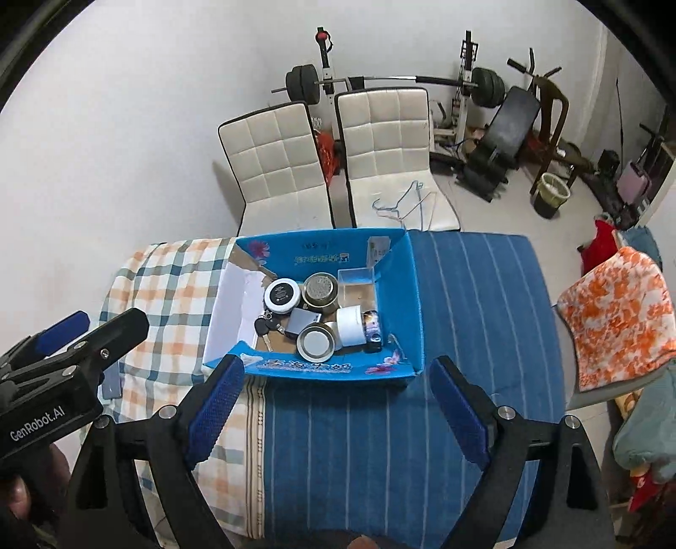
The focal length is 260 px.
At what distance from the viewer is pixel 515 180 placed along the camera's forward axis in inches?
62.08

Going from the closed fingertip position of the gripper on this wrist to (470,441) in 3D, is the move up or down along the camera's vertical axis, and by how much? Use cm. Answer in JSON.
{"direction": "down", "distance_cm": 1.9}

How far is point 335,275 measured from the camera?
1.721 feet

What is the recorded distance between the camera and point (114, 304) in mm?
566

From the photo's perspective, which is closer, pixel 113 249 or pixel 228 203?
pixel 113 249

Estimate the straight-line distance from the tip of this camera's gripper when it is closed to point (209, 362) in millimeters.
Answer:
343

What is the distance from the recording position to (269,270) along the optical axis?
0.53 meters

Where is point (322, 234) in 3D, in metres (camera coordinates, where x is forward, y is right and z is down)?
(0.463, -0.024, -0.094)

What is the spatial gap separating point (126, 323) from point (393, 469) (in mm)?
432

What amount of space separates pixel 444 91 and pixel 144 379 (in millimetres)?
2383

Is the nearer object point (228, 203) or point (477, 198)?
point (228, 203)

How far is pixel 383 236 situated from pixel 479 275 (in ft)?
0.77

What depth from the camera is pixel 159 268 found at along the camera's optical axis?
61.3 centimetres

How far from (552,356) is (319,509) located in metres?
0.53

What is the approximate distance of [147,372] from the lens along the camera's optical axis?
1.595 ft

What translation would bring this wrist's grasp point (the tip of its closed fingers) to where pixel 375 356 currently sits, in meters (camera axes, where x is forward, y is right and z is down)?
(0.292, 0.066, 0.080)

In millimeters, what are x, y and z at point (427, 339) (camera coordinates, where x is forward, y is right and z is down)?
(451, 168, 97)

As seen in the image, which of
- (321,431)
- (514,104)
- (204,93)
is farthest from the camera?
(514,104)

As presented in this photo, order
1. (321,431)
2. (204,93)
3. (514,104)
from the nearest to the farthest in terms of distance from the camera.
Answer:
(321,431), (204,93), (514,104)

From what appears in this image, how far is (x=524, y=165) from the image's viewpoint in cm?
165.3

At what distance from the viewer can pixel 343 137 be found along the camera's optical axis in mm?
958

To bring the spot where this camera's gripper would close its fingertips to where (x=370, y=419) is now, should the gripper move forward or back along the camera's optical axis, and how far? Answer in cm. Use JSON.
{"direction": "forward", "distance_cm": 26.9}

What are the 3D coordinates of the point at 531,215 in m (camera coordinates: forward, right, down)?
(1.393, 1.376, -0.498)

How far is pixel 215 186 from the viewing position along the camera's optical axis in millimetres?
1128

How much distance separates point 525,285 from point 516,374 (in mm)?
200

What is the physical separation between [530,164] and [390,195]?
1.78 metres
